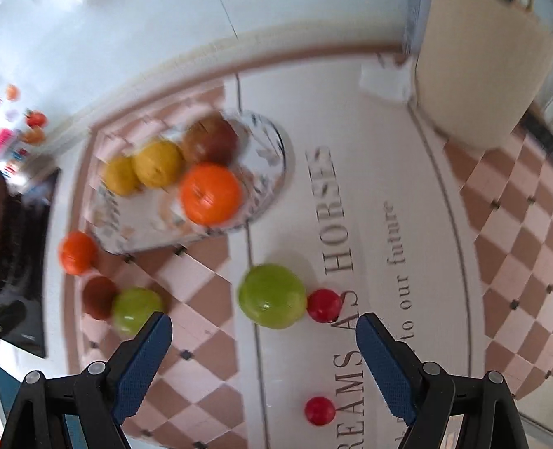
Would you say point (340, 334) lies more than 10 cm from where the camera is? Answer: yes
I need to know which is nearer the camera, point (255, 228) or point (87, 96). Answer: point (255, 228)
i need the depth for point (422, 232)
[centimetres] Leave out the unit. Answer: 23.6
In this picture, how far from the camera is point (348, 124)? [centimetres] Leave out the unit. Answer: 28.8
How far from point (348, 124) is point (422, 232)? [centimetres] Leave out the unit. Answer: 15.3
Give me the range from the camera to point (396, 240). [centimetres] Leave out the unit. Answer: 23.9
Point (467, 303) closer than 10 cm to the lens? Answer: no
